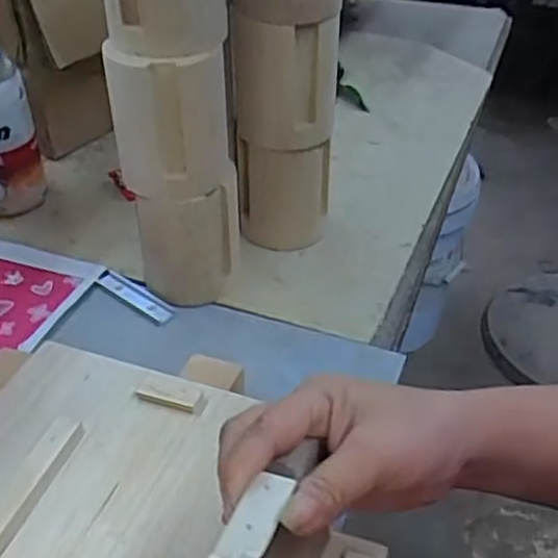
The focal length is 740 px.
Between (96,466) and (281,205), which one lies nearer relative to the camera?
(96,466)

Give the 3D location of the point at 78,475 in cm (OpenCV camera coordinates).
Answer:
(-11.5, 11.3, 42.1)

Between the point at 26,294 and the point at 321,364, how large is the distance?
0.817ft

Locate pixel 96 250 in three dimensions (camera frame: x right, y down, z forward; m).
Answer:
(-0.160, -0.025, 0.645)

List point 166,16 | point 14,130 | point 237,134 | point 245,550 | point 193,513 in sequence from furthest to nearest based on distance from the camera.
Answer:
point 14,130 > point 237,134 > point 166,16 > point 193,513 > point 245,550

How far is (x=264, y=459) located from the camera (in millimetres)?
299

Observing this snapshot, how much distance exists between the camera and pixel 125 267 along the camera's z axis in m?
0.630

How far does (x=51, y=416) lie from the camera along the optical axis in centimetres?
45.0

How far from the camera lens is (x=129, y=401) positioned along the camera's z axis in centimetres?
46.3

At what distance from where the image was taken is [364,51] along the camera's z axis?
97.0cm

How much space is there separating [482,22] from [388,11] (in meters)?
0.165

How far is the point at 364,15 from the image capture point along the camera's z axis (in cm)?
103.8

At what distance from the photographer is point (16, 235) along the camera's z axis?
2.157 ft

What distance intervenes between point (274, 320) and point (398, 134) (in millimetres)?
322

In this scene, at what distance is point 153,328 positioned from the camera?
0.568 meters

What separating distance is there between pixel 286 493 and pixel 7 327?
1.157 ft

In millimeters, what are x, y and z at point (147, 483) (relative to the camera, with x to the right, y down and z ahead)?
(-75, 117, 417)

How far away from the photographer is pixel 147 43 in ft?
1.552

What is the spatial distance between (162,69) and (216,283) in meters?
0.176

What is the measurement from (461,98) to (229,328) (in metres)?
0.487

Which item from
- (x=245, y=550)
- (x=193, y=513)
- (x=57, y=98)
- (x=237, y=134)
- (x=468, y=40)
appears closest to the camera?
(x=245, y=550)

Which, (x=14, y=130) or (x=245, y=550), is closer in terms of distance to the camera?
(x=245, y=550)

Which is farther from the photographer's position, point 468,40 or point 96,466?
point 468,40
